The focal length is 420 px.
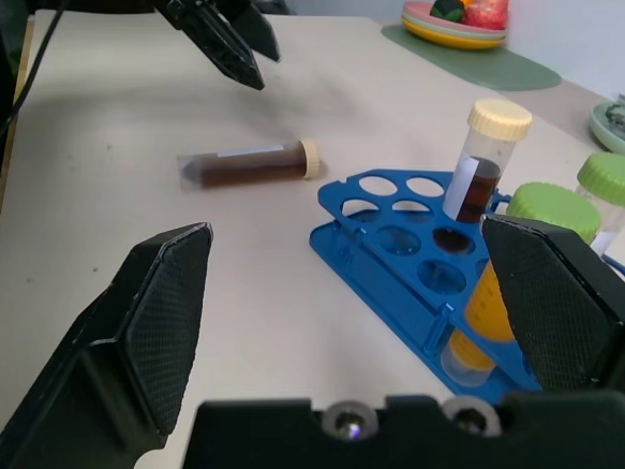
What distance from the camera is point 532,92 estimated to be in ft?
2.035

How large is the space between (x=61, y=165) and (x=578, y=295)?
1.255 feet

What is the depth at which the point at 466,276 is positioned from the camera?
0.238 meters

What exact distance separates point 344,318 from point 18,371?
0.178 meters

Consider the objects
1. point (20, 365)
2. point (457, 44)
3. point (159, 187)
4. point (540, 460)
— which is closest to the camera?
point (540, 460)

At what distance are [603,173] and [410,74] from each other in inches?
18.35

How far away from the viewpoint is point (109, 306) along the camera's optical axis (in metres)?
0.065

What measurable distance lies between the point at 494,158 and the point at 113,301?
0.232 metres

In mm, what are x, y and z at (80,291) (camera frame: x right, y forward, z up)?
(-140, 255, -34)

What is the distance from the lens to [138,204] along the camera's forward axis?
321mm

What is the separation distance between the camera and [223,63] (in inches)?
12.55

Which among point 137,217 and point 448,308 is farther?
point 137,217

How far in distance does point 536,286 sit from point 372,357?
17.7cm

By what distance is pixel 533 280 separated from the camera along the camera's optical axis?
8.1 cm

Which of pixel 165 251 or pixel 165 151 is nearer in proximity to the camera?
pixel 165 251

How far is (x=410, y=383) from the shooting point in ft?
0.773

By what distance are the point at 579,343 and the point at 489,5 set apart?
82.2cm

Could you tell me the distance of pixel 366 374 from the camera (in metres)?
0.237

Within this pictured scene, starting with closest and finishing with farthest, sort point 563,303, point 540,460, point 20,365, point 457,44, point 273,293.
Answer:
point 540,460 → point 563,303 → point 20,365 → point 273,293 → point 457,44

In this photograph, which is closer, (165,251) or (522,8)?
(165,251)

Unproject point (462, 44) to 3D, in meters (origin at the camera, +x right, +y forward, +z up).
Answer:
(0.260, 0.717, 0.328)

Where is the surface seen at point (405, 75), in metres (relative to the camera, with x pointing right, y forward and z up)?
(0.138, 0.614, 0.234)

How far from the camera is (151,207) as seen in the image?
319 mm
